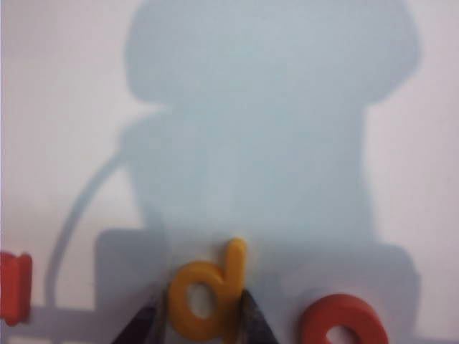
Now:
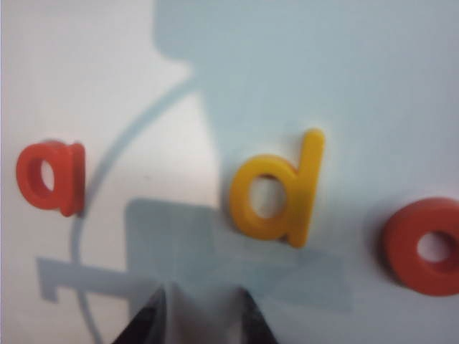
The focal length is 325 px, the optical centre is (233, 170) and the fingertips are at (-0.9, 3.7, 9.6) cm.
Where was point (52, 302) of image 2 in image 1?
out of view
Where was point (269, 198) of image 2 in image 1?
[202, 301]
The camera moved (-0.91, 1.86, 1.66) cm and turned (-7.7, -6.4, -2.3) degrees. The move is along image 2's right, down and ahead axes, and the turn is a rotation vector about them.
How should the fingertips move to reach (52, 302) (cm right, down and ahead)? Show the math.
Same point in image 1: out of view, so can't triangulate
Estimated depth: about 12.0 cm
Right of the camera = (x - centre x) * depth / focal length = (52 - 233) * 12.0 / 325 = -6.7 cm
Down from the camera = (y - centre y) * depth / focal length = (302 - 170) * 12.0 / 325 = 4.9 cm
From the fingertips = (right, down, depth) - fingertips = (-6.7, 4.9, 12.0) - (-0.9, 3.7, 9.6) = (-5.8, 1.2, 2.4) cm
Between the fingers? no
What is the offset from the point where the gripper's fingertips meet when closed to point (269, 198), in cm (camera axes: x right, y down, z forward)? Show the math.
Same point in image 1: (202, 301)
Lens distortion: small
Corrected for the turn = (202, 301) rotated by (7.7, 6.4, 2.3) degrees = (235, 251)
Shift in y = 251 - 198 = 53 px
Pixels from centre = 251 - 170 = 81 px
Depth = (focal length * move down - pixels from centre * move ahead) / shift = (325 * 1.86 - 81 * 1.66) / 53 = (604.5 - 134.46) / 53 = 470.04 / 53 = 8.9 cm
Right of the camera = (x - centre x) * depth / focal length = (269 - 233) * 8.9 / 325 = 1.0 cm
Down from the camera = (y - centre y) * depth / focal length = (198 - 170) * 8.9 / 325 = 0.8 cm
From the fingertips = (right, down, depth) - fingertips = (1.0, 0.8, 8.9) - (-0.9, 3.7, 9.6) = (1.9, -2.9, -0.7) cm
Between the fingers? no
